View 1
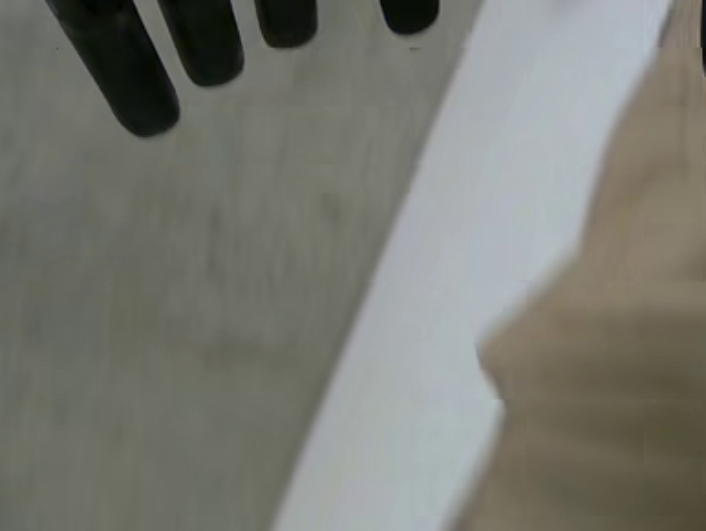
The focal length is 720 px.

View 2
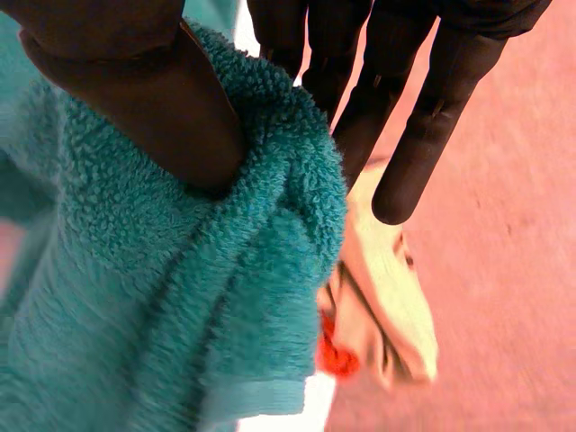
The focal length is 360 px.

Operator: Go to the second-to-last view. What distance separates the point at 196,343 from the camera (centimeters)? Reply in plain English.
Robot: The distance from the camera to the point at 196,343 is 66.4 centimeters.
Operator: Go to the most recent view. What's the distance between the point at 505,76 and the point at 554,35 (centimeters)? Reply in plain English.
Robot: The vector from the point at 505,76 to the point at 554,35 has a length of 8.1 centimeters.
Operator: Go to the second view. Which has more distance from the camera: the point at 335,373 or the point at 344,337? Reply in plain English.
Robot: Of the two, the point at 344,337 and the point at 335,373, the farther is the point at 335,373.
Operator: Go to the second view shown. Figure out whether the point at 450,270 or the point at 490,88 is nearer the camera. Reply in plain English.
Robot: The nearer to the camera, of the point at 490,88 and the point at 450,270, is the point at 490,88.
